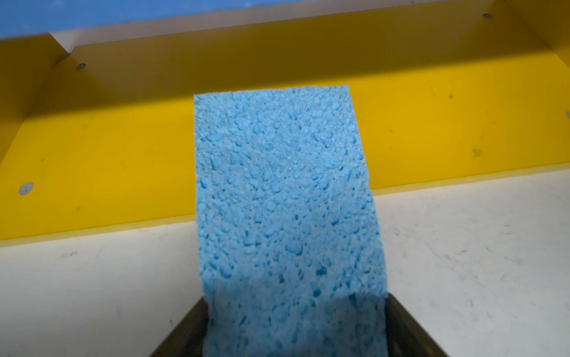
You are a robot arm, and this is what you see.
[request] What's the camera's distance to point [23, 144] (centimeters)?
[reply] about 20.3 centimetres
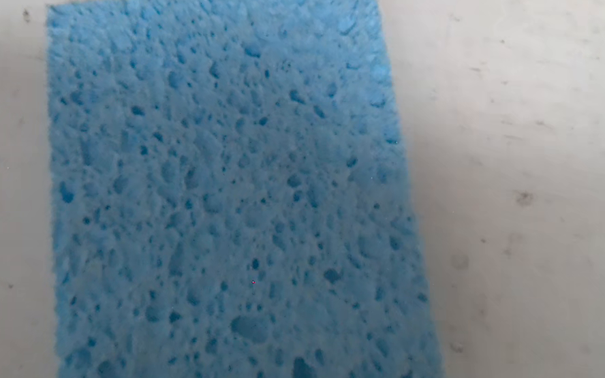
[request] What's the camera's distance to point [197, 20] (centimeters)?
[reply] about 9.3 centimetres
